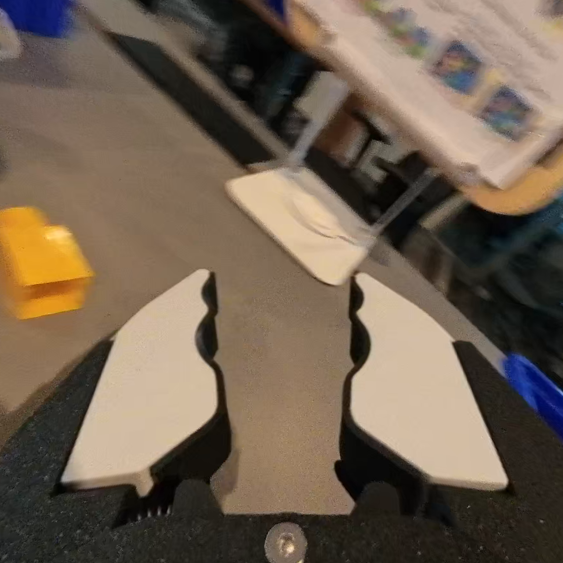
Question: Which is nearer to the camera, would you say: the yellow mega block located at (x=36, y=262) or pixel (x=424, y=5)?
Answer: The yellow mega block located at (x=36, y=262).

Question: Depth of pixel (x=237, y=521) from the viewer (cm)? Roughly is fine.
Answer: 5 centimeters.

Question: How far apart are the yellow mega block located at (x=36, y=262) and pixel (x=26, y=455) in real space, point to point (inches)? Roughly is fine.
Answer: 6 inches.

